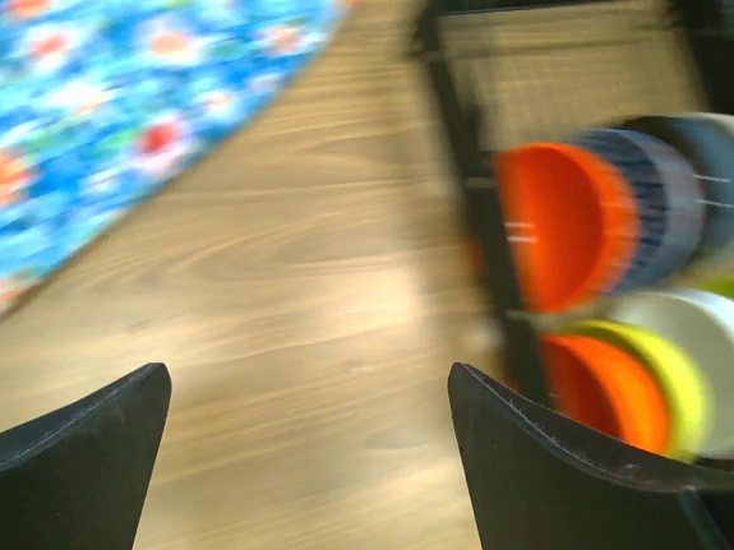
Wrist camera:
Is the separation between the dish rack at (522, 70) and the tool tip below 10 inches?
no
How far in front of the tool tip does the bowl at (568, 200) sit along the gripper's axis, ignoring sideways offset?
18.0 centimetres
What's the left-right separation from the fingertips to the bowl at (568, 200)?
right 16.2 centimetres
